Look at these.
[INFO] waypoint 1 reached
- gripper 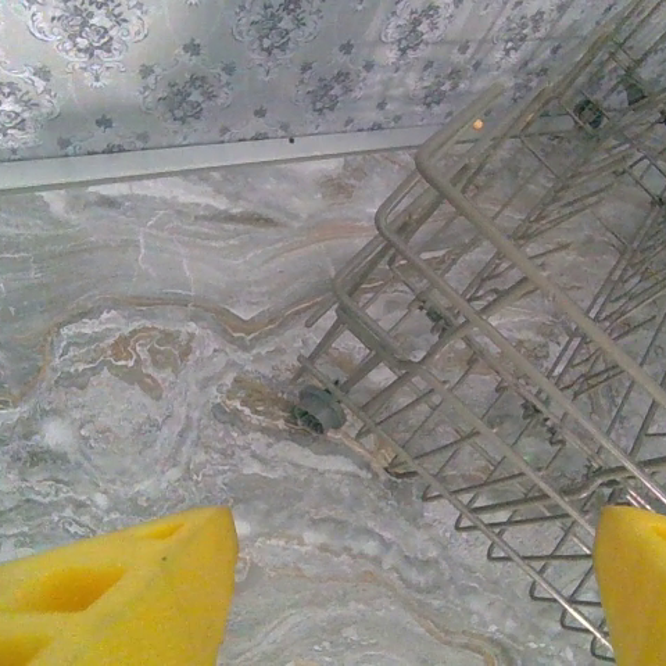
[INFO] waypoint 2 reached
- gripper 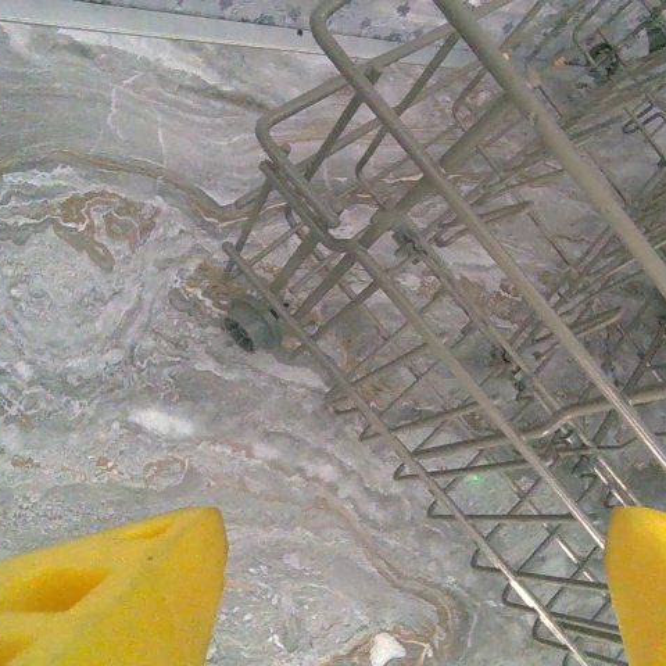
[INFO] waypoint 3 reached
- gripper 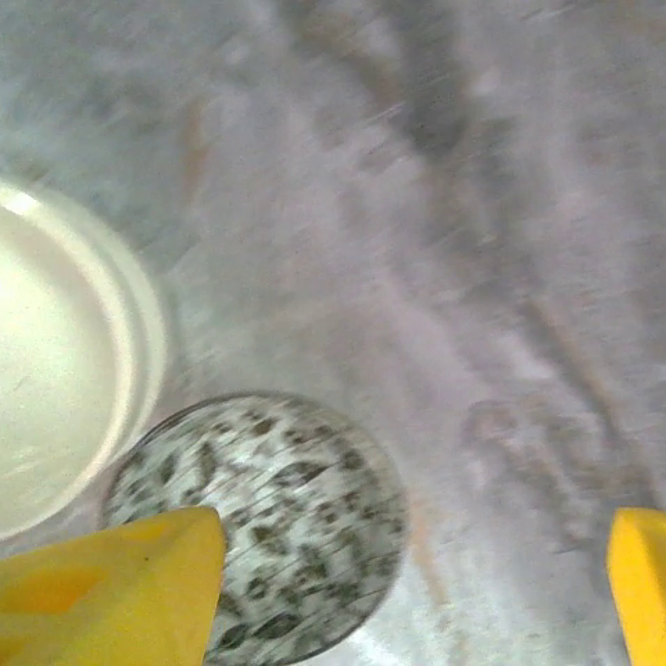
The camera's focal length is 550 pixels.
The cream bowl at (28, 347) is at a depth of 22.1 cm.
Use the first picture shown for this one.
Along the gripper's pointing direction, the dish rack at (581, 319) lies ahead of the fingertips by 9.0 cm.
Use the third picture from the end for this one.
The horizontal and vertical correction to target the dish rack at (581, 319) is 5.3 cm to the right and 0.1 cm up.
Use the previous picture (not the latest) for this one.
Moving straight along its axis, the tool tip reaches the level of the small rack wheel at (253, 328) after 19.6 cm.
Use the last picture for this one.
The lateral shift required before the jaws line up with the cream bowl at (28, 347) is 15.9 cm to the left.
